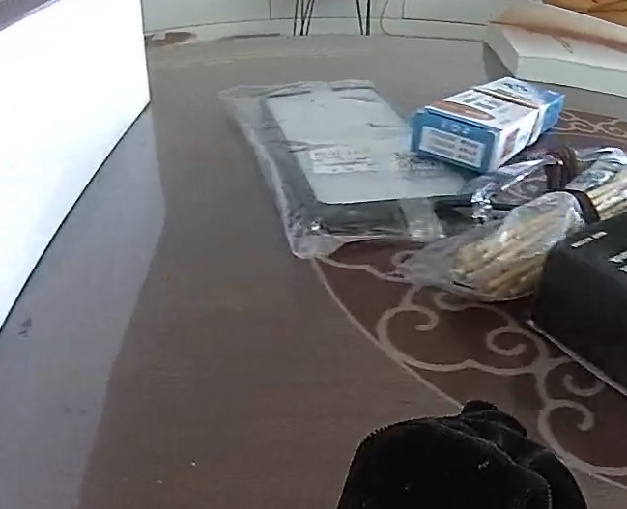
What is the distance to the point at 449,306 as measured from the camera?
198 mm

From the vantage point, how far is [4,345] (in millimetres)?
195

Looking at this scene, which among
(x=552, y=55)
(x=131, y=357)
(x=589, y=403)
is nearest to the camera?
(x=589, y=403)

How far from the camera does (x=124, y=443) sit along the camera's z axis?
0.154 metres

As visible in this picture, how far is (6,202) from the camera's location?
20.8 cm

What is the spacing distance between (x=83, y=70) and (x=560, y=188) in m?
0.230

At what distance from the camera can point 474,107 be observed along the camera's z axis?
277mm

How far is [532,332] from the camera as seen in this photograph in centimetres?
18.5

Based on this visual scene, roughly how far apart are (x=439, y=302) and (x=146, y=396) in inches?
3.96

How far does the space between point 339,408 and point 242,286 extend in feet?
0.221

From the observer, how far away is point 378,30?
262.8 cm

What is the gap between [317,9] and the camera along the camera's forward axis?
2543 millimetres

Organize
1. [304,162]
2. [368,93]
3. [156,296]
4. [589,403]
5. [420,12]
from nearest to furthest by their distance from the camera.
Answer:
[589,403], [156,296], [304,162], [368,93], [420,12]

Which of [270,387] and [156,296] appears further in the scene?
[156,296]

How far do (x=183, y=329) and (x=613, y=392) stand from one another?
140mm

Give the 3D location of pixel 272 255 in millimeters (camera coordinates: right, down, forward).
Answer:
(-15, 0, 227)

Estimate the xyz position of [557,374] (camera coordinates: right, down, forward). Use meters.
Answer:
(0.075, 0.035, 0.169)

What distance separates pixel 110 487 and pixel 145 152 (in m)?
0.221

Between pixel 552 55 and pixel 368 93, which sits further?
pixel 552 55

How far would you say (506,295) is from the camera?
0.183 meters

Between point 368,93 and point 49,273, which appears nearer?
point 49,273

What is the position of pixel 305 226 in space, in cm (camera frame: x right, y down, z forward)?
(-0.3, -1.0, 22.1)

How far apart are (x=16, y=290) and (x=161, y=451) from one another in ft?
0.359
